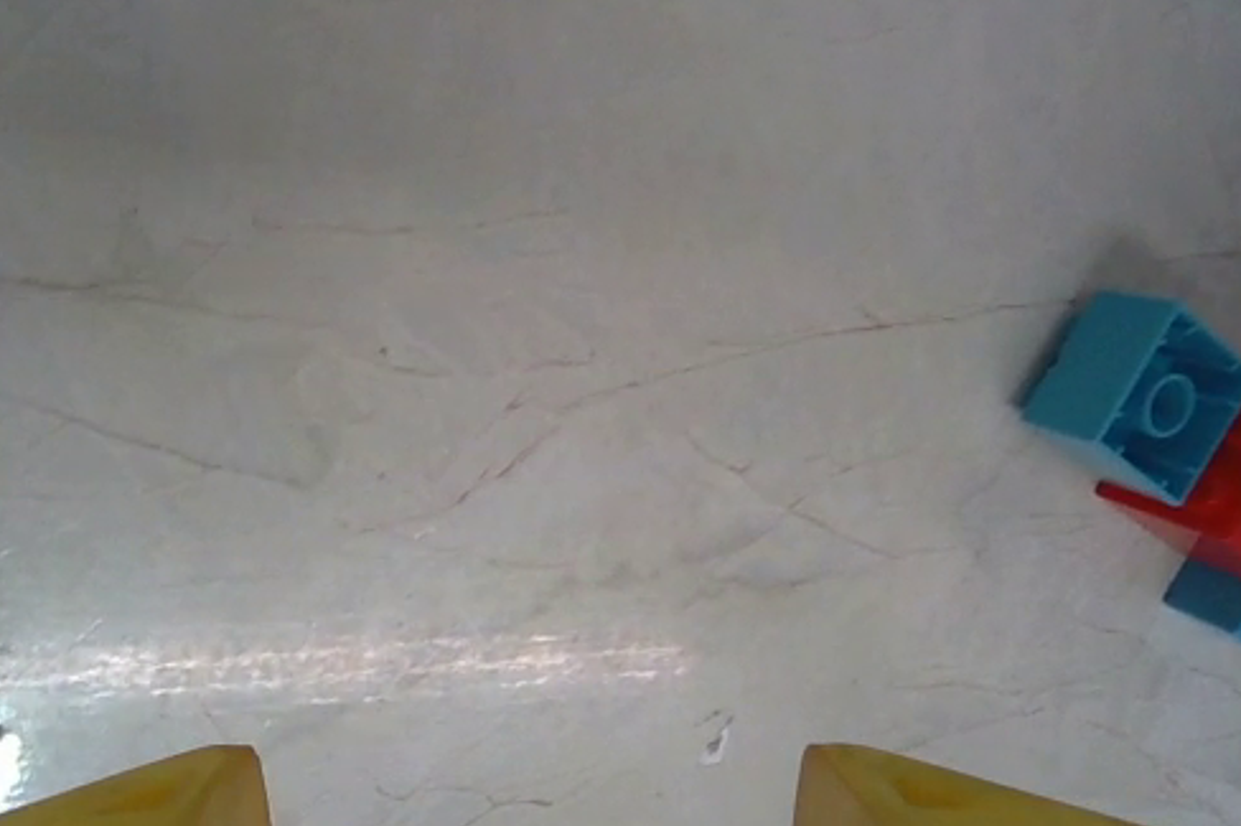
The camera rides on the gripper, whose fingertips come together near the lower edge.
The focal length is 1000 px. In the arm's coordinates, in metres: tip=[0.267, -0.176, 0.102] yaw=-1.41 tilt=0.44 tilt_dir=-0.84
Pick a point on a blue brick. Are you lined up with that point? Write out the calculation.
Blue brick: pixel (1143, 392)
Where the gripper would land: (344, 528)
Error right in the picture ≈ 0.154 m
Error up in the picture ≈ 0.017 m
Picture right, in the arm's axes = (cos(yaw), sin(yaw)) = (cos(-1.41), sin(-1.41)) = (0.160, -0.987)
Picture up, in the arm's axes = (-sin(yaw), cos(yaw)) = (0.987, 0.160)
Move = error right · picture right + error up · picture up = 0.154 · (0.160, -0.987) + 0.017 · (0.987, 0.160) = (0.041, -0.149) m
New position = tip + move = (0.267, -0.176) + (0.041, -0.149) = (0.308, -0.325) m
Distance to move = √(0.041² + (-0.149)²) = 0.155 m
Lined up (within 0.02 m)? 0.155 ≥ 0.02, so no
